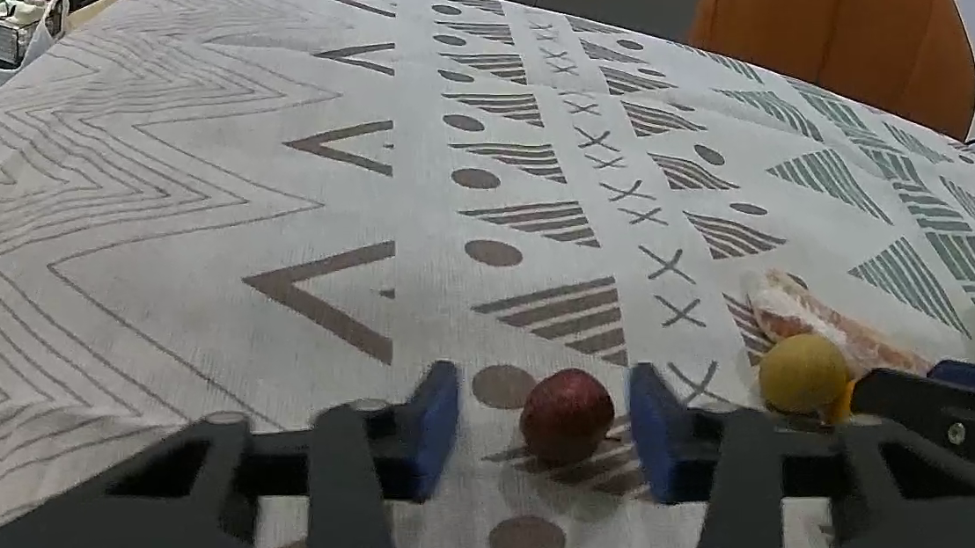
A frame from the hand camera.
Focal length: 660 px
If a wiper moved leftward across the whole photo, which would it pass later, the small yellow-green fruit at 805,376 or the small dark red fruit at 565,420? the small dark red fruit
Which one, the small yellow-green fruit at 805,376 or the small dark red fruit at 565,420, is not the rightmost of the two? the small dark red fruit
